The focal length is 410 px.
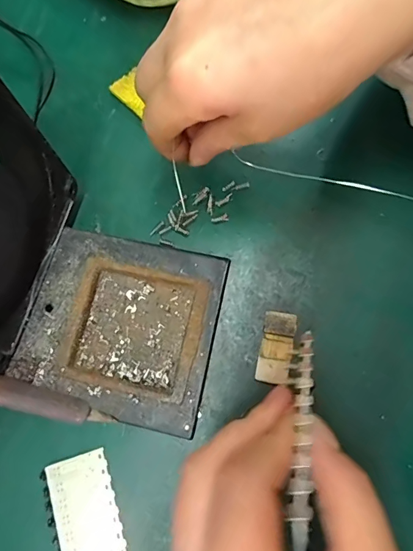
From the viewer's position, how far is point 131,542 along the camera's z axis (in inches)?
8.32

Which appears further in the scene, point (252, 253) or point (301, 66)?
point (252, 253)

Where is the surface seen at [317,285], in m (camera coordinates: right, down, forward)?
(0.066, 0.006, 0.240)

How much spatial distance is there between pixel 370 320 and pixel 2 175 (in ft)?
0.689

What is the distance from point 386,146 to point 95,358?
0.225m

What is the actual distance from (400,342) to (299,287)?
0.207 ft

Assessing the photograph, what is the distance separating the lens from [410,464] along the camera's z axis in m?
0.210

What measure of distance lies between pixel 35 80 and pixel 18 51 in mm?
32

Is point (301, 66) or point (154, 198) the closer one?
point (301, 66)

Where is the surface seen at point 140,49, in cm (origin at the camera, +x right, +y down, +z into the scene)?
(-4.7, -16.1, 28.9)

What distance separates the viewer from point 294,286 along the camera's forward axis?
0.240 metres

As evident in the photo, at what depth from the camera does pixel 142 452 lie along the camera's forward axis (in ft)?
0.732

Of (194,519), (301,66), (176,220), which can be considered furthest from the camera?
(176,220)

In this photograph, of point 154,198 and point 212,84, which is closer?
point 212,84

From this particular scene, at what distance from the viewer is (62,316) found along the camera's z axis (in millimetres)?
233

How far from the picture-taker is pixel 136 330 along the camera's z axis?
0.776ft

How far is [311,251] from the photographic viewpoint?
245 millimetres

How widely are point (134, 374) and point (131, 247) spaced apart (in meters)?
0.074

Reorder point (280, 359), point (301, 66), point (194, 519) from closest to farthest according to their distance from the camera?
point (194, 519), point (301, 66), point (280, 359)

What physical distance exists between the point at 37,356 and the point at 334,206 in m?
0.196

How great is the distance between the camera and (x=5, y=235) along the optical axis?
0.645 feet

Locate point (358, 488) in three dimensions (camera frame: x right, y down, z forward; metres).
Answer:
(0.052, 0.072, 0.138)

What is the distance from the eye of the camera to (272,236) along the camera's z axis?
249 millimetres
